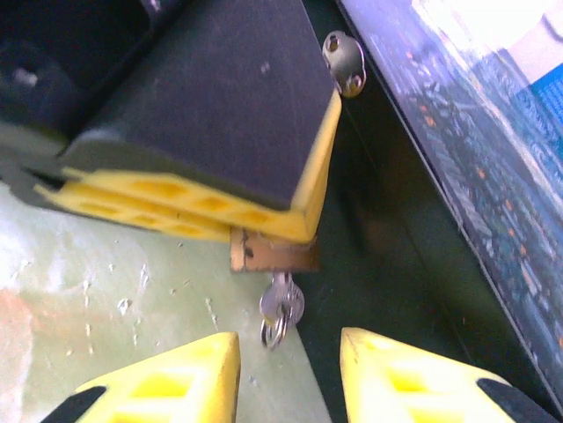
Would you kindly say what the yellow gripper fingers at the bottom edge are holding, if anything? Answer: Nothing; they look empty
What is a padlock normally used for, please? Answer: Securing something against unauthorised opening
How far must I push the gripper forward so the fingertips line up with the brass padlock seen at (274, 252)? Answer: Approx. 1.3 centimeters
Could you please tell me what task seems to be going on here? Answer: Possibly locking or unlocking a padlock
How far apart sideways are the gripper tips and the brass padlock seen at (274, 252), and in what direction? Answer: Left by 0.5 centimeters
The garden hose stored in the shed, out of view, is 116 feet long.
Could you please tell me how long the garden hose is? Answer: 116 feet
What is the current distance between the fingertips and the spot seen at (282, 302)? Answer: Approx. 5.2 centimeters
